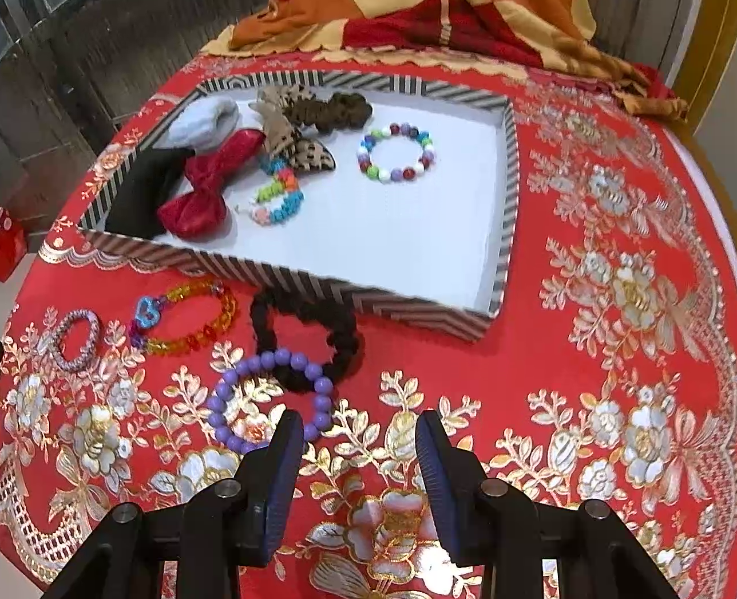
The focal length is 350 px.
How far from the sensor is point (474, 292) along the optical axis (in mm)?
208

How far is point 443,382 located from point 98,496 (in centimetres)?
23.6

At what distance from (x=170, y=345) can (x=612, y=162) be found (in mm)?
422

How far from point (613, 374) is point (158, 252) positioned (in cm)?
30.7

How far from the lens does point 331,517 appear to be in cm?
15.4

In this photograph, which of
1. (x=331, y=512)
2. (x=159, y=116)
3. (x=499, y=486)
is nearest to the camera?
(x=499, y=486)

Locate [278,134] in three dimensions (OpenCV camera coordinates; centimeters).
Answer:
(-6.7, -12.8, 24.3)

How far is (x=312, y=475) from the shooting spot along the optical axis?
0.17 metres

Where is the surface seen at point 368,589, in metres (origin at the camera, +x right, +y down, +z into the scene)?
(0.002, 0.145, 0.134)

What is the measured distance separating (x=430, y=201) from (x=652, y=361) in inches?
7.74

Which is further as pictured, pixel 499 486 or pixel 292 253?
pixel 292 253

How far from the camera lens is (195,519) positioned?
0.06 meters

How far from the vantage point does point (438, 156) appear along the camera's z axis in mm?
268

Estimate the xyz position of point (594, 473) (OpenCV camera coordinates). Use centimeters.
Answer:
(13.2, 9.6, 15.4)

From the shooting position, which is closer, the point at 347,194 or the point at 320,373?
the point at 320,373

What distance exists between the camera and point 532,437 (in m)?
0.17

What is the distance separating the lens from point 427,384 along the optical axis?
18.6cm

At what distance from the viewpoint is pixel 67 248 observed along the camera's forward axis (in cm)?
25.6

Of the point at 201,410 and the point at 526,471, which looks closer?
the point at 526,471

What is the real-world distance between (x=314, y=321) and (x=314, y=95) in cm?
24.6

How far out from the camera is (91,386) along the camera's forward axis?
0.19 metres

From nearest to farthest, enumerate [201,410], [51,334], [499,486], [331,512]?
[499,486]
[331,512]
[201,410]
[51,334]

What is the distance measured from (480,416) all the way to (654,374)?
136 mm
